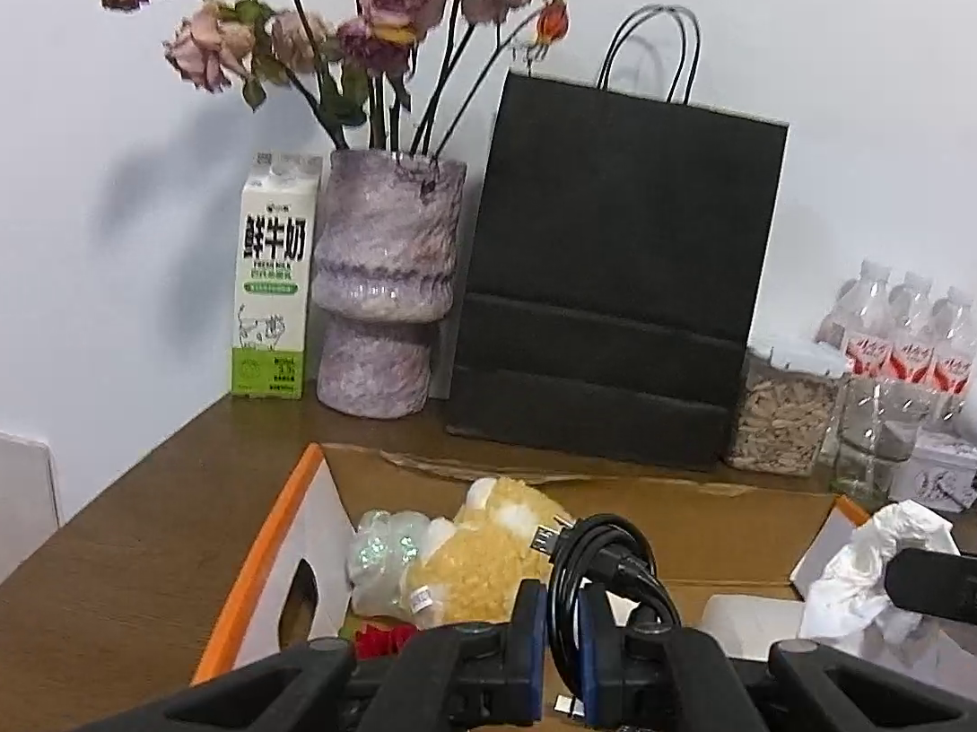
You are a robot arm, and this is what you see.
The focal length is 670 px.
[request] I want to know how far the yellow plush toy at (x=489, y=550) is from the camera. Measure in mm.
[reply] 294 mm.
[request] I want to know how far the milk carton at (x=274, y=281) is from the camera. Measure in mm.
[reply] 577 mm.
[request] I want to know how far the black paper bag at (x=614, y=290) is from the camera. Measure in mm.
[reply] 578 mm.
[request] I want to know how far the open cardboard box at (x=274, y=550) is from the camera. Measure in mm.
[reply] 260 mm.
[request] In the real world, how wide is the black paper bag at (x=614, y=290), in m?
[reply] 0.253 m.
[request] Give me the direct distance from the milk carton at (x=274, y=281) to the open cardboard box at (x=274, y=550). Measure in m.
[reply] 0.399 m.
